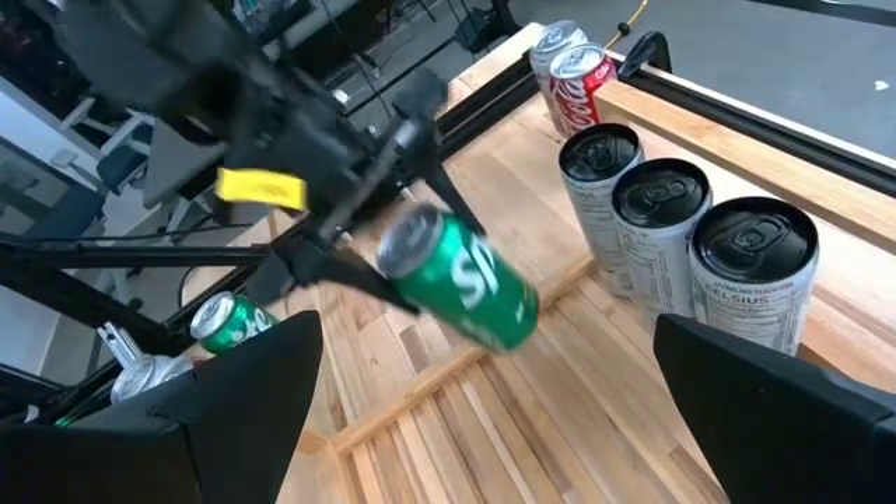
the green aluminium soda can at (443, 266) width estimate:
58 mm
the green aluminium soda can at (443, 266) depth estimate:
279 mm
the green aluminium soda can at (443, 266) real-world length:
122 mm
the red can at (583, 69) depth estimate:
439 mm
